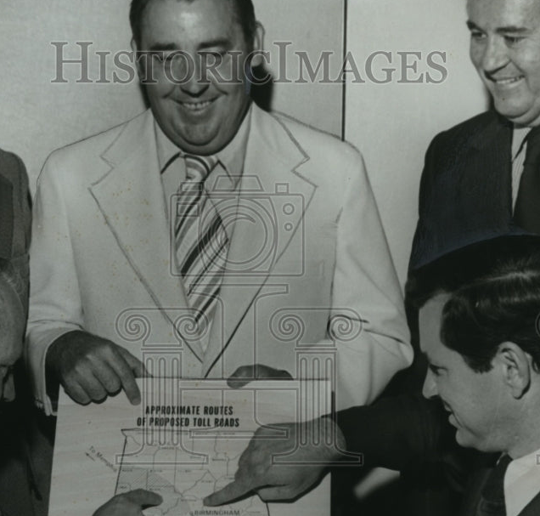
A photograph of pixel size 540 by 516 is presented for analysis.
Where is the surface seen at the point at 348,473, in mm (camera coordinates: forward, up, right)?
(3231, -568, 207)

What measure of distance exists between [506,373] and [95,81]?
1.33m

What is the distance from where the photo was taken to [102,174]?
3.30 meters

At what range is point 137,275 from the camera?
10.7 feet

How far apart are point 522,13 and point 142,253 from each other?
3.88 ft

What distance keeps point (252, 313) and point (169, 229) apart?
313 mm

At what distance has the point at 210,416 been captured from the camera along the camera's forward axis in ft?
10.4

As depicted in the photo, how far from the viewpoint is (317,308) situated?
327 centimetres

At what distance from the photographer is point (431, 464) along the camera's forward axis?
128 inches

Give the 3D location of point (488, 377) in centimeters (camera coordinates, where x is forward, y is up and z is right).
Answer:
(310, -30, 55)

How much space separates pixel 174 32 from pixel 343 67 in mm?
468

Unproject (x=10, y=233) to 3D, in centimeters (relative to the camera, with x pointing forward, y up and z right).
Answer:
(330, 7, -70)

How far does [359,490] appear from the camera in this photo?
10.8ft

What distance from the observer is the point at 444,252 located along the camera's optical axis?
3.29m

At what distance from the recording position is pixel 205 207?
130 inches

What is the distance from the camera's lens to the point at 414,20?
337 cm

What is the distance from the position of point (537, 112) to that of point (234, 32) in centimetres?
83

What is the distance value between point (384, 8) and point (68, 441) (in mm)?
1432
